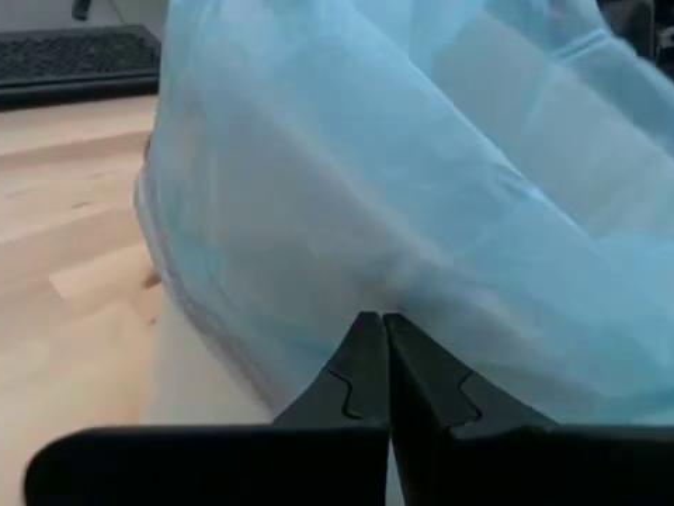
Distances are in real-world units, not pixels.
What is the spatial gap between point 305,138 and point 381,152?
19 mm

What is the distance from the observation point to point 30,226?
36.9cm

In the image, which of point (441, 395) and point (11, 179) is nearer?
point (441, 395)

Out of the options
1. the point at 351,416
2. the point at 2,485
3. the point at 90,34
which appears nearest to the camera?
the point at 351,416

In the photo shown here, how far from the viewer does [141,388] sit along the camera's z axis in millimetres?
329

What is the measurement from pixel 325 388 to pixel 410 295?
44 mm

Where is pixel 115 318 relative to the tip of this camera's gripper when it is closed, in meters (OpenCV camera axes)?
(-0.183, 0.031, 0.244)

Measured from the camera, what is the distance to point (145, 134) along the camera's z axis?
1.617 feet

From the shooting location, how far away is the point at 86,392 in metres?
0.312

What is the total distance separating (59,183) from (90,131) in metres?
0.081

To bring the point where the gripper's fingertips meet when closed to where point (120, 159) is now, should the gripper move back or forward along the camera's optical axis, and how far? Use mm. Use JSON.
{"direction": "forward", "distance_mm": 346}

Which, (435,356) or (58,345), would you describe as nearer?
(435,356)

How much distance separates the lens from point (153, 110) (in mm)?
523

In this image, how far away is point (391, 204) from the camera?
0.347 ft

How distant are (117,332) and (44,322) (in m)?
0.049

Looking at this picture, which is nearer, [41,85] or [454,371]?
[454,371]

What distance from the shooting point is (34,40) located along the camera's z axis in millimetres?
798

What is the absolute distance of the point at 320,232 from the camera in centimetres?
11.1

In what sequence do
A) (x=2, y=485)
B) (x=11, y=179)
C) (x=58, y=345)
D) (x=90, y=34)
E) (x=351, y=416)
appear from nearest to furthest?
(x=351, y=416), (x=2, y=485), (x=58, y=345), (x=11, y=179), (x=90, y=34)

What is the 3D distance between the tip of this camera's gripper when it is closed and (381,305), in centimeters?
0.7

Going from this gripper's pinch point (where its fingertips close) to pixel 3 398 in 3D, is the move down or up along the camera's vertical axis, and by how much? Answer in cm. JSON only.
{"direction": "down", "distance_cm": 7.3}

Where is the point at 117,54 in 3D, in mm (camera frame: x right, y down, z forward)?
(-422, -382, 877)

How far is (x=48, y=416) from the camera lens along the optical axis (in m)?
0.294

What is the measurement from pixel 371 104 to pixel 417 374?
6.6 cm

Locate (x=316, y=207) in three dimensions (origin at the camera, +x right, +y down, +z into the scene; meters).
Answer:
(-0.005, -0.011, 0.111)

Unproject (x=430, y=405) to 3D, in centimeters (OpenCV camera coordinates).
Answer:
(1.3, 2.2, 6.5)
